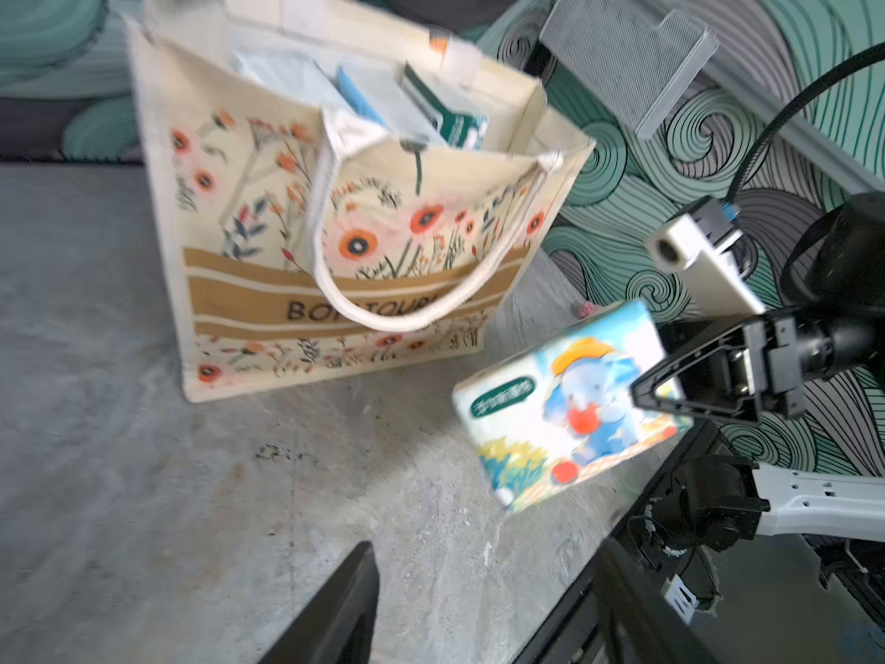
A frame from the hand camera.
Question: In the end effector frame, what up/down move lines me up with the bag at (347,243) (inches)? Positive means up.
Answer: 0.9

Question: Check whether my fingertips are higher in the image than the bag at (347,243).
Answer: No

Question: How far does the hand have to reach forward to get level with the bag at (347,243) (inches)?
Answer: 8.4

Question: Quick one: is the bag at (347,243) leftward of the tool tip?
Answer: Yes

